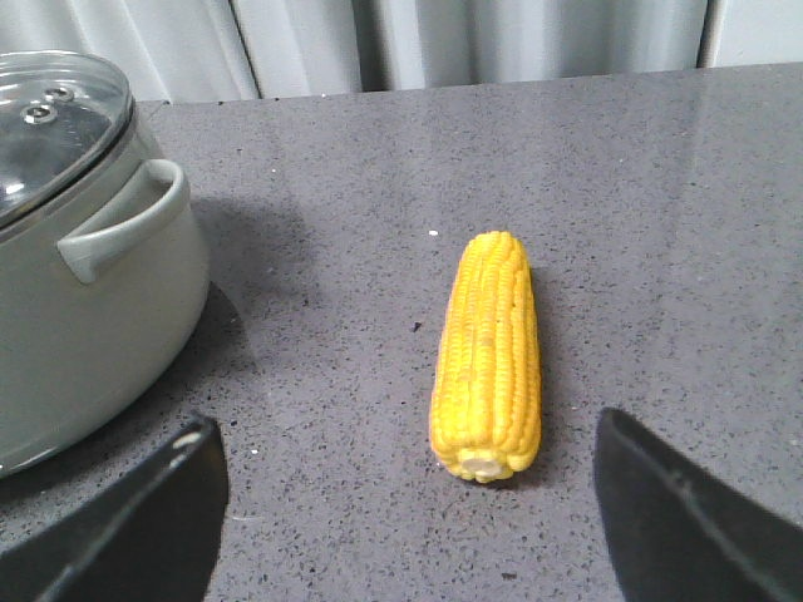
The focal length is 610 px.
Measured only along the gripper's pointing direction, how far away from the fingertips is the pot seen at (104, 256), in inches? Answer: About 6.9 inches
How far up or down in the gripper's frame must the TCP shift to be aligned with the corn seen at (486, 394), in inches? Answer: 2.8 inches down
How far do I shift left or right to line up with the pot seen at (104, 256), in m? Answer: 0.137 metres to the left
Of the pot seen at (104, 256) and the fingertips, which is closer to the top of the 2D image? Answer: The pot seen at (104, 256)
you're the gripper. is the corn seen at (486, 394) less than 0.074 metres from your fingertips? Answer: No
